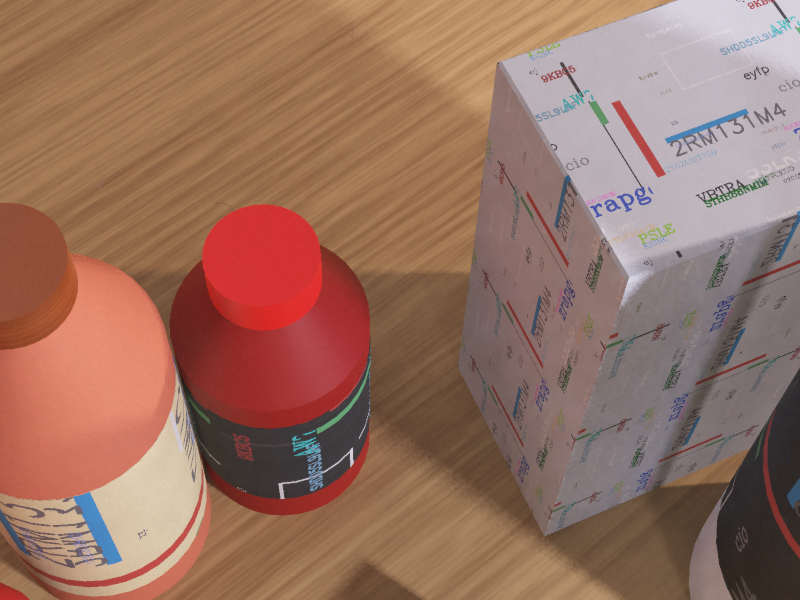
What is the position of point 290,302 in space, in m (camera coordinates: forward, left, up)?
(0.358, 0.027, -0.001)

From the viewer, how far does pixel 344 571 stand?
0.444 meters

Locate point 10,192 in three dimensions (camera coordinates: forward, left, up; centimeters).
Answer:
(50.7, 13.8, 3.8)

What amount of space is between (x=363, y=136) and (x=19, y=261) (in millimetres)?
228

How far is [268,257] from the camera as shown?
36.2 cm

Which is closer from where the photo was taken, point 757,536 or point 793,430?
point 793,430

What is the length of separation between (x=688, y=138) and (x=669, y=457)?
14.0 centimetres

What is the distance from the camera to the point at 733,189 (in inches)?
12.47

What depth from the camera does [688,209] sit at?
0.314m

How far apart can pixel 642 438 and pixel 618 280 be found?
107 mm

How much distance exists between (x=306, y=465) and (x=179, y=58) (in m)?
0.191

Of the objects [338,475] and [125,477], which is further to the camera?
[338,475]

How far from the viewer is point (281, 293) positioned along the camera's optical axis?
1.173ft

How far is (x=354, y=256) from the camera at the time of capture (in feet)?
1.633

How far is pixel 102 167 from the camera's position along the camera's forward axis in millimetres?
513

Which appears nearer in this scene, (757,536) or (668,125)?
(668,125)

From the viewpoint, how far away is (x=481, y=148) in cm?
52.0
